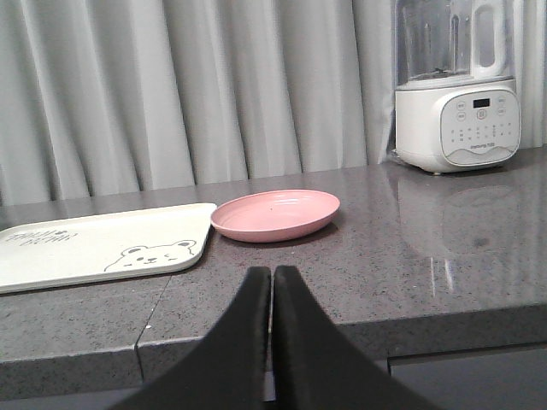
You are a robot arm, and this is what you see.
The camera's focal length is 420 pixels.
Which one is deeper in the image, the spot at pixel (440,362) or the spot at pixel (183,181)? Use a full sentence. In terms of distance to the camera, between the spot at pixel (183,181) and the spot at pixel (440,362) the larger belongs to the spot at pixel (183,181).
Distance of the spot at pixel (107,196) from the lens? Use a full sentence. The spot at pixel (107,196) appears at a camera distance of 100.8 centimeters.
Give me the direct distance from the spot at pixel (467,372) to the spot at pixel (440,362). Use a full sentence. The estimated distance from the spot at pixel (440,362) to the spot at pixel (467,372) is 2.9 centimeters.
